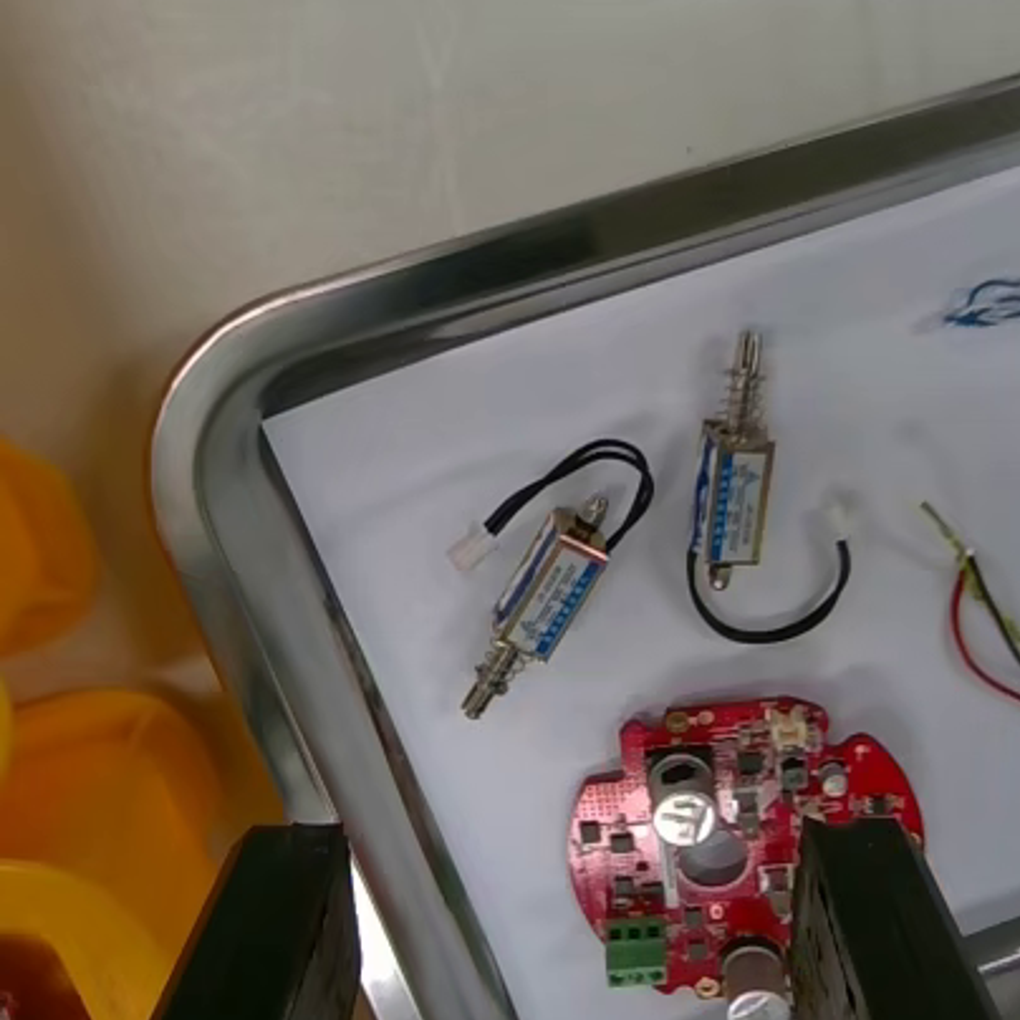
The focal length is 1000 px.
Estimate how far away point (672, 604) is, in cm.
24.2
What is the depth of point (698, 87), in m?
0.21
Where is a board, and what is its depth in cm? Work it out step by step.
Position in the image: (733, 826)
Edge pixels: (622, 988), (828, 714)
Apparent span = √((828 − 622)² + (988 − 714)²) = 343 px
Physical span ≈ 9.0 cm
Depth = focal length × physical span / apparent span = 1000 × 9.0 / 343 = 26.2 cm
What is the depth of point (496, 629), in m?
0.23
